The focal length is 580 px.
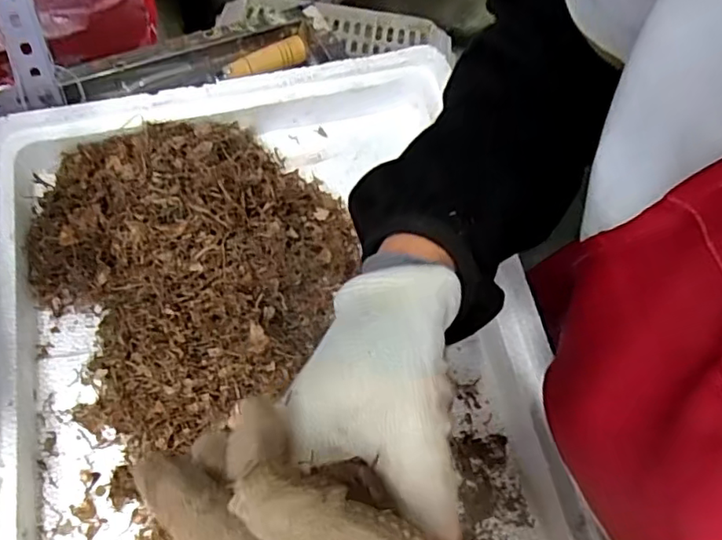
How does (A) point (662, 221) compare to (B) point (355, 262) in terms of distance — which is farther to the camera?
(B) point (355, 262)

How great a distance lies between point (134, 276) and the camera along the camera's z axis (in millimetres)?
403

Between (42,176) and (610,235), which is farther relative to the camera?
(42,176)

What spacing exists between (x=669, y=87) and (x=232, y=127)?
1.063 ft

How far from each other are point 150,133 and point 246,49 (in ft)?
0.60

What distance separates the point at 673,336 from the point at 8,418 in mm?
362

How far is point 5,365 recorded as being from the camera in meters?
0.35

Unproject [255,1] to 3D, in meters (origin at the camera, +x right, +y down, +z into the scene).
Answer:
(-0.165, -0.398, 0.908)

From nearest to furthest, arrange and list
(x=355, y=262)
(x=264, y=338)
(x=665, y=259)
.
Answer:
(x=665, y=259), (x=264, y=338), (x=355, y=262)

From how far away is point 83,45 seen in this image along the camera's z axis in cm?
73.3

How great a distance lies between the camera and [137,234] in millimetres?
403

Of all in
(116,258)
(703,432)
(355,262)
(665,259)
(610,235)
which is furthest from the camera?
(355,262)

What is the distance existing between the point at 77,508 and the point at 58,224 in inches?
8.54

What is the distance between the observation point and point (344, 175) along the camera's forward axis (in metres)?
0.49

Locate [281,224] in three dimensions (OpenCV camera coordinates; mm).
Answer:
(-61, -33, 436)

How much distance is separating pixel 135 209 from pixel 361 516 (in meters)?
0.31

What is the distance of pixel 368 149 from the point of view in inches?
19.78

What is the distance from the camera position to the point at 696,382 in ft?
0.72

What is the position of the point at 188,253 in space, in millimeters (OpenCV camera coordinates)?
(-122, -12, 398)

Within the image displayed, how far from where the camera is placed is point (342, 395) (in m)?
0.23

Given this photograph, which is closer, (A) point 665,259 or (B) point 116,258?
(A) point 665,259

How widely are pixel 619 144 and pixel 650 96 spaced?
2.1cm

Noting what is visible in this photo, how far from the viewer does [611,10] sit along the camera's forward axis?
0.963 ft
